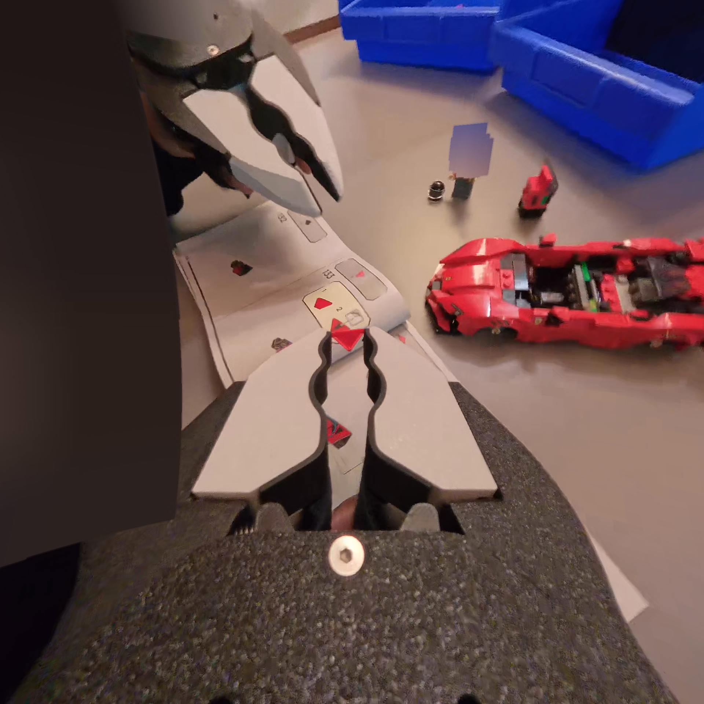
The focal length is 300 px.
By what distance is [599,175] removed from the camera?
25.5cm

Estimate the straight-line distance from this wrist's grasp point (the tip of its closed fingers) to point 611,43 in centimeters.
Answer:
47.4

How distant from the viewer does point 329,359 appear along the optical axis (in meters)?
0.124

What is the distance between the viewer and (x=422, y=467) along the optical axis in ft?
0.226

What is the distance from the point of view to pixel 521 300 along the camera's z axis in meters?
0.183

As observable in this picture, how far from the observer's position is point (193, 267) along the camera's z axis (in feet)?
0.835

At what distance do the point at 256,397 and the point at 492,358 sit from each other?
0.160 m

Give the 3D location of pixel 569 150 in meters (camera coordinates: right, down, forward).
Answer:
(0.201, -0.187, 0.274)

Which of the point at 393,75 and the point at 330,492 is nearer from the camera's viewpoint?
the point at 330,492

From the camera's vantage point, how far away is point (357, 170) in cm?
30.0

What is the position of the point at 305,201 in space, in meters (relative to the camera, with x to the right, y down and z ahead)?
(-0.028, -0.090, 0.177)

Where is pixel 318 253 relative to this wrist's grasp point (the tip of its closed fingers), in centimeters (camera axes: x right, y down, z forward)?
(-2.7, -7.3, 10.3)

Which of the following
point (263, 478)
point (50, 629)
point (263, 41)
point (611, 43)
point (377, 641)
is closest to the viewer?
point (377, 641)

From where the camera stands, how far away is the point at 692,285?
0.545 ft

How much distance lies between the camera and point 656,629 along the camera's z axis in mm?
129

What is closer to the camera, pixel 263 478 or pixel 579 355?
pixel 263 478

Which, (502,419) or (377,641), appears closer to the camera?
(377,641)

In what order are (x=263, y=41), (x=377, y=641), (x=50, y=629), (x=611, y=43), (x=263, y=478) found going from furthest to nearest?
(x=611, y=43), (x=263, y=41), (x=50, y=629), (x=263, y=478), (x=377, y=641)

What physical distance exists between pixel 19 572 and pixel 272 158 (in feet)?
0.819

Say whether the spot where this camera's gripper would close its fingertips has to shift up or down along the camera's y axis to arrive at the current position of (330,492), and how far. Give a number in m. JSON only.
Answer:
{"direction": "down", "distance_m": 0.088}

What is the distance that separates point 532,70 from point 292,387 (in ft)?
1.208

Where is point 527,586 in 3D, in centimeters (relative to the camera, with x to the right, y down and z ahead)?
(2.8, 3.7, 4.7)

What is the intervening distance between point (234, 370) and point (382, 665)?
16.5cm

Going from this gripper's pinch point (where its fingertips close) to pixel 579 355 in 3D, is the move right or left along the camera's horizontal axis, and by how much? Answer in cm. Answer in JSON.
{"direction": "right", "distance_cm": 14.6}

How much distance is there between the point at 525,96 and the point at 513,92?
0.020m

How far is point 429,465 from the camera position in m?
0.069

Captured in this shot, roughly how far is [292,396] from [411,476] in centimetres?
4.1
